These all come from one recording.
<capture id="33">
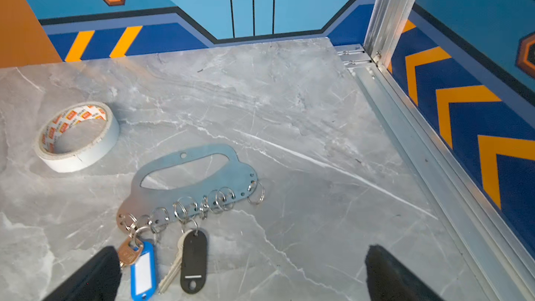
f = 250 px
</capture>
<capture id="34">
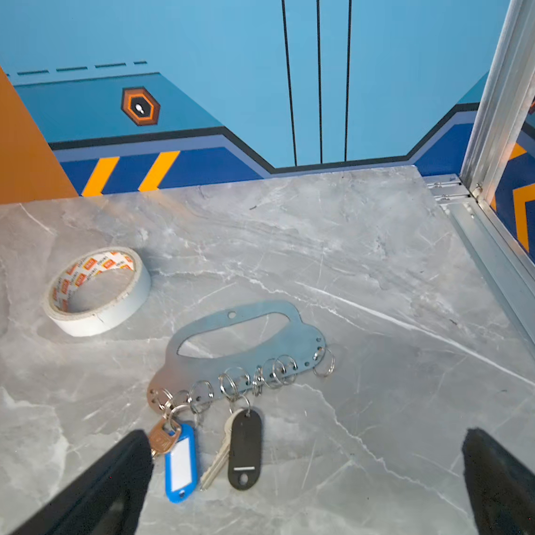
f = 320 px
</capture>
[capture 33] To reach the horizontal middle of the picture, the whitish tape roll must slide right.
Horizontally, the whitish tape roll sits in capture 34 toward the left.
